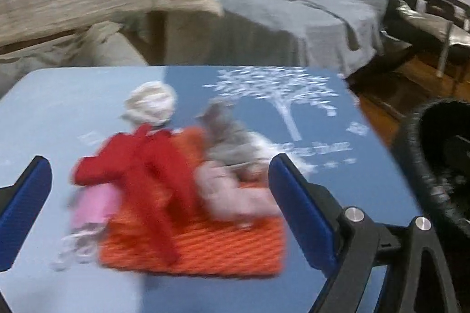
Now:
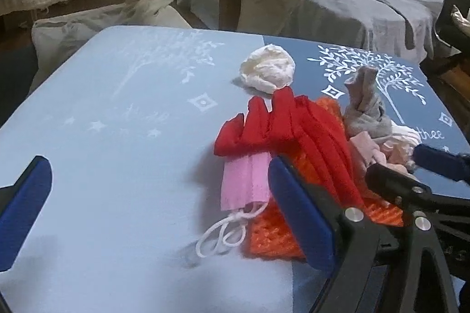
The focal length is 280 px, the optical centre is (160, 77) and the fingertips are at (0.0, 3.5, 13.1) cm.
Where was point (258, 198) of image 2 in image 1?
[93, 219]
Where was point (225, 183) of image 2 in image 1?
[80, 207]
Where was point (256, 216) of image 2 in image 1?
[97, 234]
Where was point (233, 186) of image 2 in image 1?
[85, 210]
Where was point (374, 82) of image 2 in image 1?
[224, 113]
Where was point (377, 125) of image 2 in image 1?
[232, 153]
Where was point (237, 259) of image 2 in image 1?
[93, 267]
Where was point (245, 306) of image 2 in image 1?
[96, 307]
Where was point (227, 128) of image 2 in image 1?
[78, 163]
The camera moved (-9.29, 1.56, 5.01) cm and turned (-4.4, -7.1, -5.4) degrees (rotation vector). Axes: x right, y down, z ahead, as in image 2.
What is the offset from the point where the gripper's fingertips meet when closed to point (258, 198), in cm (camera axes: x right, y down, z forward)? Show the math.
Match in image 1: (93, 219)
Lens distortion: too large to triangulate
Depth by eye: about 14.7 cm
Right of the camera: about 5.8 cm
Down from the camera: about 7.1 cm
From the fingertips = (right, down, depth) - fingertips = (5.8, 7.1, 14.7) - (0.0, 3.5, 13.1) = (5.8, 3.6, 1.6) cm
Is that point where the fingertips would close? no
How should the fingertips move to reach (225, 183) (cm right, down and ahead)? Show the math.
Match in image 1: (80, 207)
Lens distortion: too large to triangulate
Depth by eye: about 16.9 cm
Right of the camera: about 4.2 cm
Down from the camera: about 6.8 cm
From the fingertips = (right, down, depth) - fingertips = (4.2, 6.8, 16.9) - (0.0, 3.5, 13.1) = (4.2, 3.3, 3.8) cm
Is that point where the fingertips would close? no
